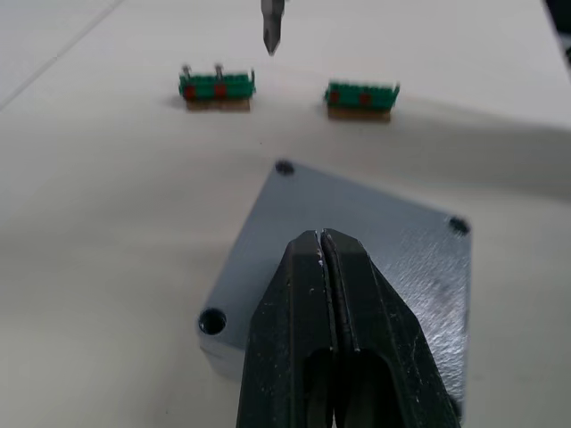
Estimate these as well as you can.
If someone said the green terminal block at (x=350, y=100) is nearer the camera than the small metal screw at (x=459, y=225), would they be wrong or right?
Wrong.
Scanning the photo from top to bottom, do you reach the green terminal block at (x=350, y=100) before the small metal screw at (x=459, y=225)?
Yes.
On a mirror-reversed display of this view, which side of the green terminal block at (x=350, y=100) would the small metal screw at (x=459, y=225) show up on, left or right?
Left.
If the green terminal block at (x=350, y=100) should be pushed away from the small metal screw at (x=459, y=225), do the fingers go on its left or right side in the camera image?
Right.
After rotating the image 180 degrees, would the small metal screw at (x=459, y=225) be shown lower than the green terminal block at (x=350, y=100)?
No.
